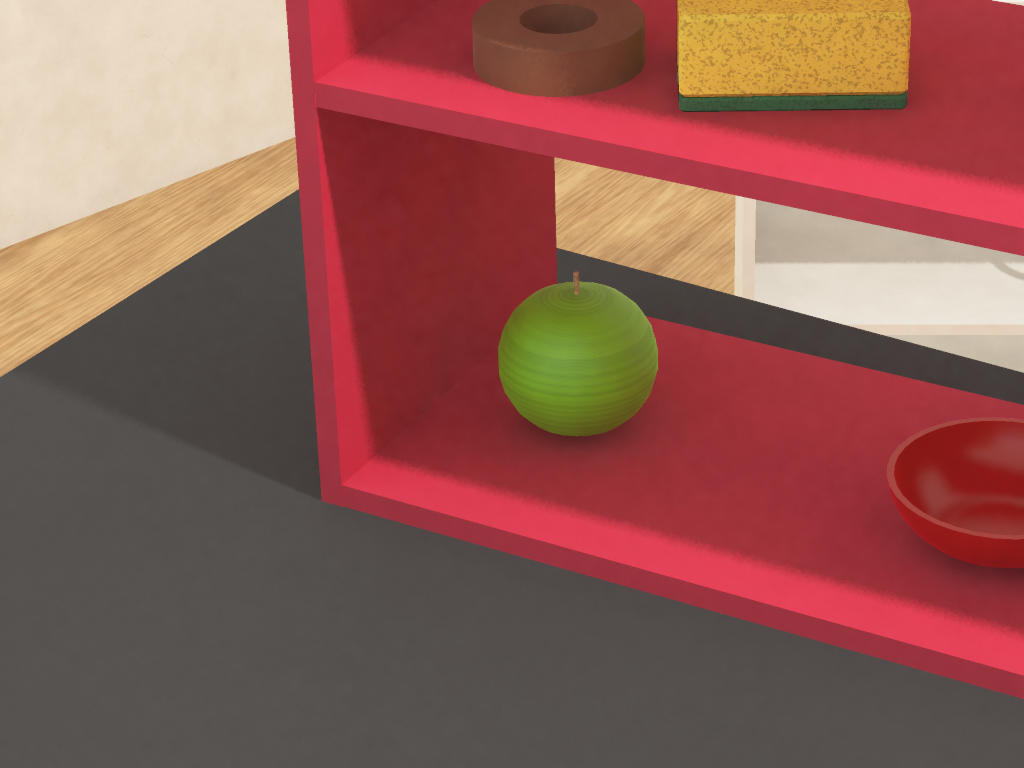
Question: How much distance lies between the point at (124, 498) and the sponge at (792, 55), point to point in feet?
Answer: About 1.2 ft

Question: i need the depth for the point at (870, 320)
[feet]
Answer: About 7.4 ft

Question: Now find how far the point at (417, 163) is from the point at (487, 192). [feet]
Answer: About 0.2 ft

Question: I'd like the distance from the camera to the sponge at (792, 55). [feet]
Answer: About 3.6 ft

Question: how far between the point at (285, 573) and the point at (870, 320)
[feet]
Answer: About 3.7 ft

